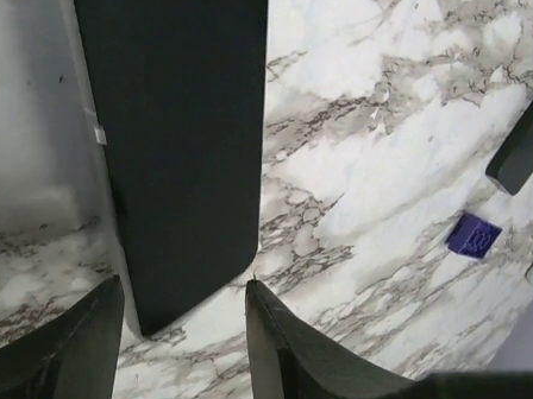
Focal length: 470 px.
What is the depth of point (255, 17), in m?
0.149
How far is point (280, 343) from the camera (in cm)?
9.1
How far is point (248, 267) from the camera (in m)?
0.232
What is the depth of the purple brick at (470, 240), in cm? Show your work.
True size ≈ 3.2 cm
Edge pixels: (464, 254), (481, 220)
Apparent size = √((481 − 464)² + (254 − 220)²) = 38 px
Distance = focal length × true size ÷ apparent size = 470 × 3.2 ÷ 38 = 39.6 cm
